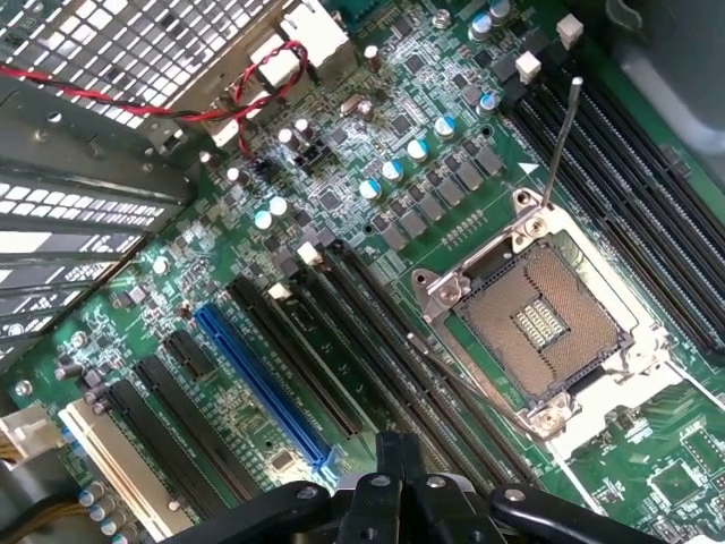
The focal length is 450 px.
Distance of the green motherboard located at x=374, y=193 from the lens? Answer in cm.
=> Estimated at 19.3 centimetres.
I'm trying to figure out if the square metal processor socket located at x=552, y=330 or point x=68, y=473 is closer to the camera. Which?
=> It's the square metal processor socket located at x=552, y=330.
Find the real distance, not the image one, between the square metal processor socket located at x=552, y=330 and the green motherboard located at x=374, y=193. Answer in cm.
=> About 9.9 centimetres, straight-line.
